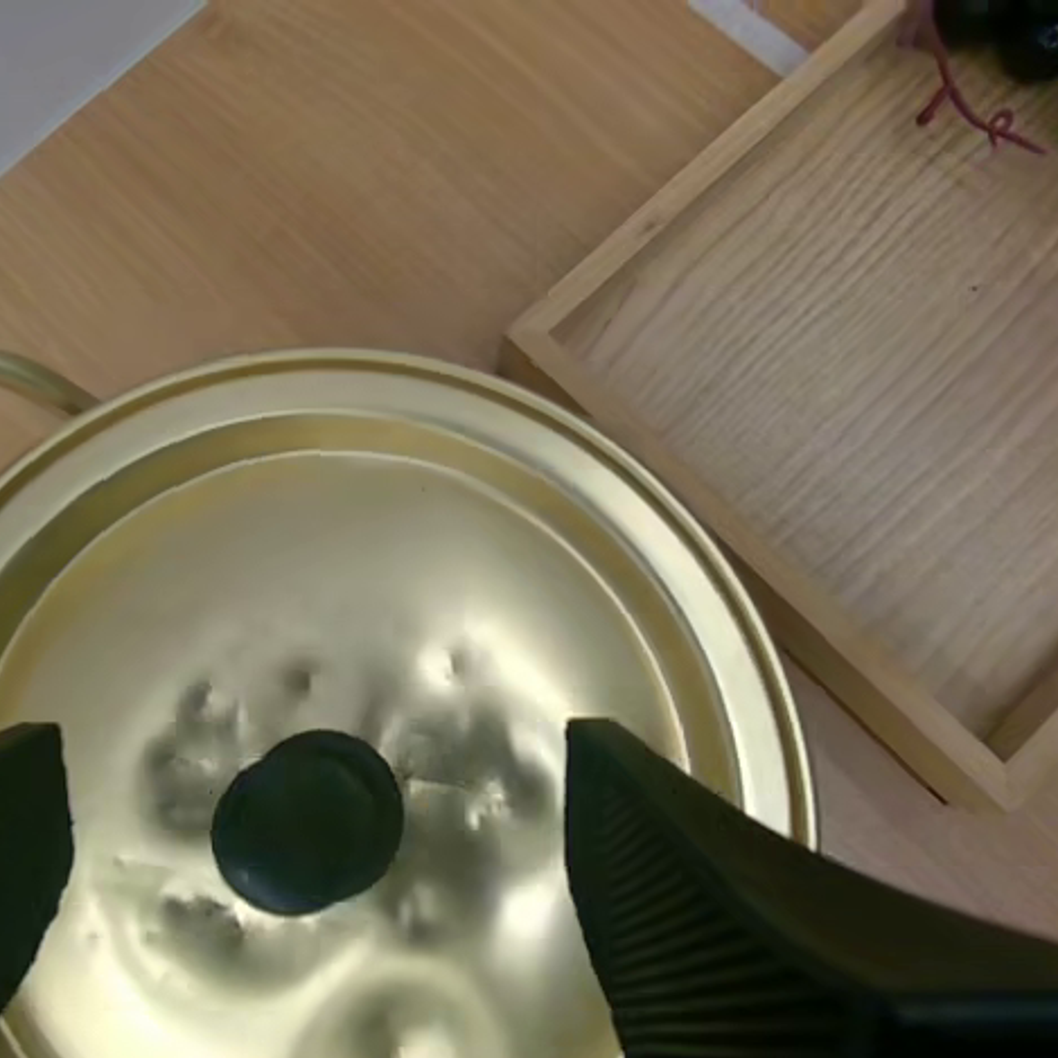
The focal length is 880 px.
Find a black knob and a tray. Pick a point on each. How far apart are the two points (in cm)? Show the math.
Black knob: pixel (305, 817), depth ≈ 13.0 cm
Tray: pixel (844, 429), depth ≈ 22.8 cm
Offset across the image ≈ 14.7 cm
Depth offset = 22.8 − 13.0 = 9.8 cm
Total distance = √(offset across the image² + depth offset²) = √(14.7² + 9.8²) = 17.7 cm
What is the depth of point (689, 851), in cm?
7.7
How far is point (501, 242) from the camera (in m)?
0.251
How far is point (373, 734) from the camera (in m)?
0.154
